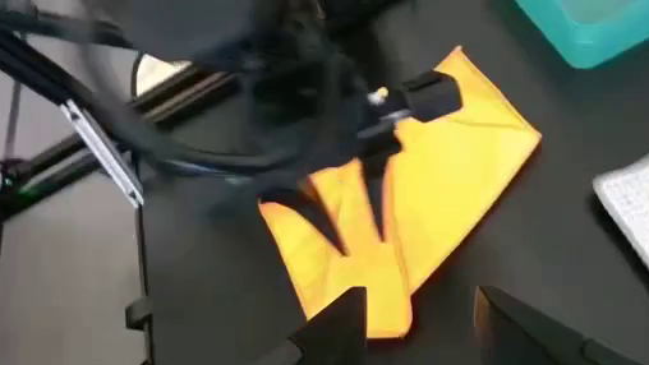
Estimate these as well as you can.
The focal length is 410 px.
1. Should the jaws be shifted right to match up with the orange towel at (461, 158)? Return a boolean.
true
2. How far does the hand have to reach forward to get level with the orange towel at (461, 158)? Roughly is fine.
About 33 cm.
